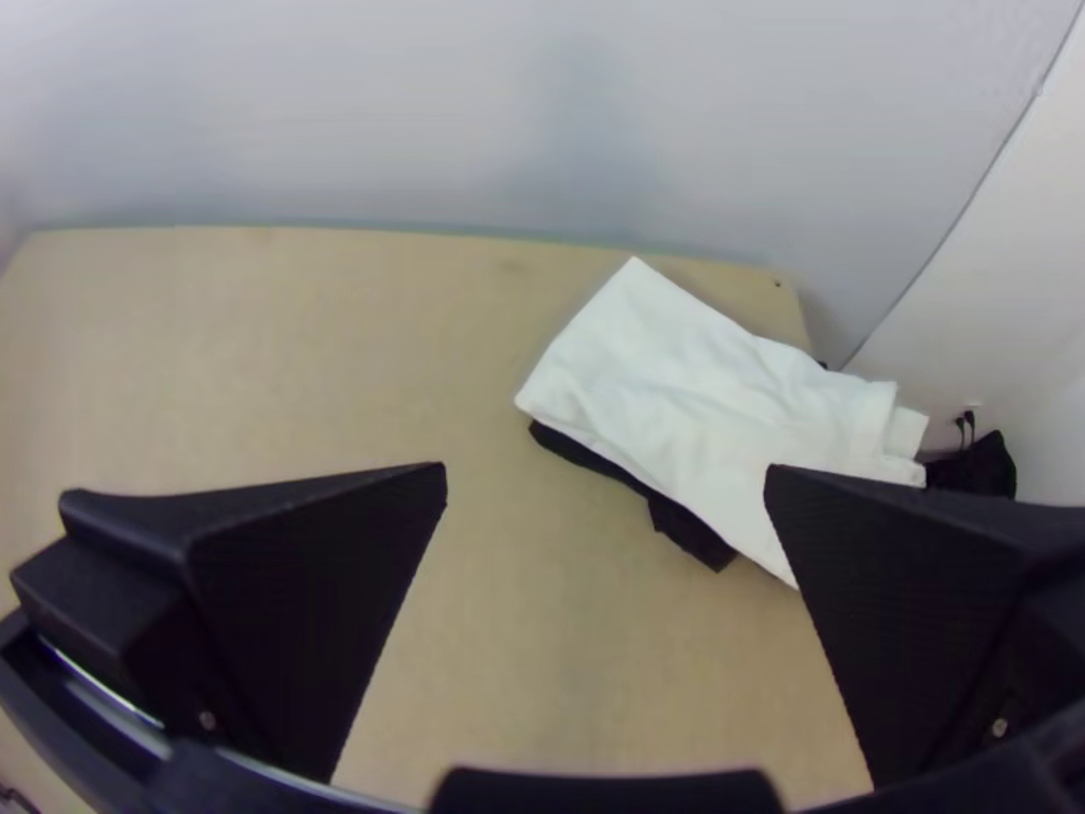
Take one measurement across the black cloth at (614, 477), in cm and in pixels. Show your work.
Real size ~ 18.1 cm
Endpoints: (542, 424), (729, 562)
Size in pixels = sqrt((729 - 542)**2 + (562 - 424)**2) = 232 px
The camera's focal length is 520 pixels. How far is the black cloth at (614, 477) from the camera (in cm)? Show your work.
Distance from the camera = focal length * real size / size in pixels = 520 * 18.1 / 232 = 40.6 cm
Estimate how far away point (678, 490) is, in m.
0.355
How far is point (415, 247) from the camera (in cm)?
51.5
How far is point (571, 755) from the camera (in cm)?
27.3
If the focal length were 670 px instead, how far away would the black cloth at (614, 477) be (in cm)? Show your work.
Distance from the camera = focal length * real size / size in pixels = 670 * 18.1 / 232 = 52.3 cm
